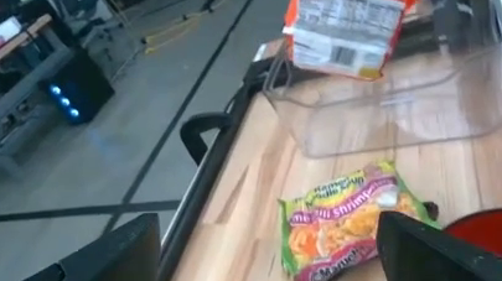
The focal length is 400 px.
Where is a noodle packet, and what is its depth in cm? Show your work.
Position in the image: (329, 218)
Edges: (282, 251), (407, 188)
Apparent size = sqrt((407 - 282)**2 + (251 - 188)**2) = 140 px
Real size ~ 13.2 cm
Depth = focal length * real size / apparent size = 400 * 13.2 / 140 = 37.7 cm
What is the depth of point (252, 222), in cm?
48.7
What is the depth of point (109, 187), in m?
2.614
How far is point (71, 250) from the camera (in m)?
2.269
